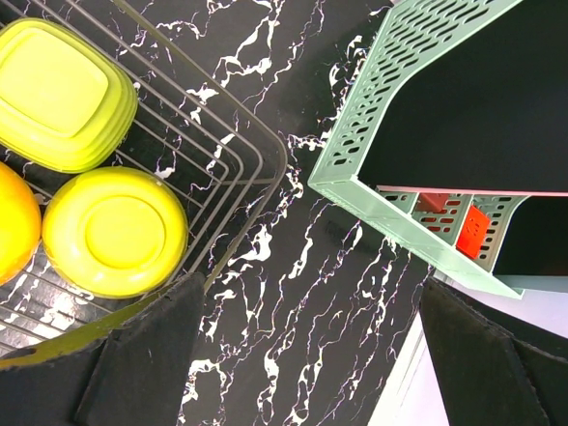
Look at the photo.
jaw tips to the yellow-green bowl at <114, 224> forward along the approach axis:
0.107 meters.
the orange bowl at <20, 213> depth from viewpoint:
0.260 meters.
L/R offset from the gripper to the yellow-green bowl at <114, 224>:
Left: 0.146 meters.
